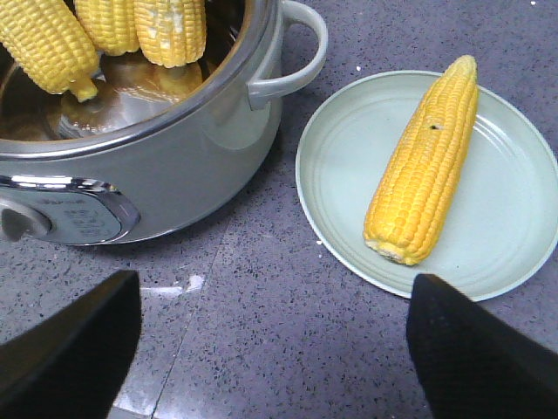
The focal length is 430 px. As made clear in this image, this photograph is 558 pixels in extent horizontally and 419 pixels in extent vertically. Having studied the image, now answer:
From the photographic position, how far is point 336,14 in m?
0.450

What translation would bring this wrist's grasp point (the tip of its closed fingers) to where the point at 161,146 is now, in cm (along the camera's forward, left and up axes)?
(11.1, 6.4, 5.6)

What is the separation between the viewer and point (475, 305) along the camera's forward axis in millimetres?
100

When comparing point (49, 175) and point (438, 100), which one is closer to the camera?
point (49, 175)

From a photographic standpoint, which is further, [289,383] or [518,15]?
[518,15]

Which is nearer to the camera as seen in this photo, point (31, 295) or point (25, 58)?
point (25, 58)

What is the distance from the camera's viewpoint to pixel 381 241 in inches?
11.60

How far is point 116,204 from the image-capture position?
24.7cm

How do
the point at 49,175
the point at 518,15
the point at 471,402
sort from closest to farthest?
the point at 471,402 → the point at 49,175 → the point at 518,15

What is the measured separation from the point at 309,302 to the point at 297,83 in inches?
6.09

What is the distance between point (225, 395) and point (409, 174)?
0.193 meters

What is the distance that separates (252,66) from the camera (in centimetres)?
24.5

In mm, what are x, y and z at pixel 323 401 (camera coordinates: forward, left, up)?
(284, -28, -134)

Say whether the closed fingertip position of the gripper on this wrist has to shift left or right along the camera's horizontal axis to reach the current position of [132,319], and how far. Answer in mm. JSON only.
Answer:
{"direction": "left", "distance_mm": 38}

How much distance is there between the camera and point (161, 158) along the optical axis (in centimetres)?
23.8

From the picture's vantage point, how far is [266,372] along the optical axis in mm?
291

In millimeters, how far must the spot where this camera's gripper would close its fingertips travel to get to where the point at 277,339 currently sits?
193

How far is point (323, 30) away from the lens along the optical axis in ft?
0.864

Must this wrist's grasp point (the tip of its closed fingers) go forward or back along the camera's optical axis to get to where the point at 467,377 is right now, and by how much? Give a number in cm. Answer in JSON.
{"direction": "back", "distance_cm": 3.0}

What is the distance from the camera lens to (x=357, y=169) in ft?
1.160

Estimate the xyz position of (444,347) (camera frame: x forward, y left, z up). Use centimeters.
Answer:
(10.0, -3.7, -3.5)

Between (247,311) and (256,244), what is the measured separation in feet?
0.166

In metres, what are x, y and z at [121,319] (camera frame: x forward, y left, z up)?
(0.105, 0.038, -0.030)

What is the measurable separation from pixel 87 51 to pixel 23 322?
0.641 feet

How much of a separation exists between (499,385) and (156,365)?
0.261m

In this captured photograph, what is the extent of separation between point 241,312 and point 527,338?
9.50 inches

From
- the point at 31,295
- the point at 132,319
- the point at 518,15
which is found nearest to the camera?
the point at 132,319
